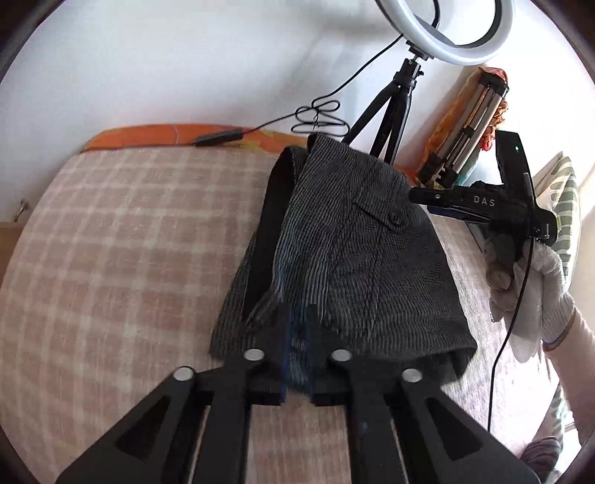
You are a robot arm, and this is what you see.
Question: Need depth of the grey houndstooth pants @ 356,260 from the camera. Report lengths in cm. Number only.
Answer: 18.5

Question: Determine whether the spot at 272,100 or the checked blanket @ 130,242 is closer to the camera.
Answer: checked blanket @ 130,242

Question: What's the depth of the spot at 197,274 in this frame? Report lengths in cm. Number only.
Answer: 17.2

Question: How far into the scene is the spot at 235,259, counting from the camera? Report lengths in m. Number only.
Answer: 0.190

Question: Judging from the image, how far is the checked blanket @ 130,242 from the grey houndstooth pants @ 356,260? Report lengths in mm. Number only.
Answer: 203

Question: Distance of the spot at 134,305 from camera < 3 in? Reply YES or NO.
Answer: NO

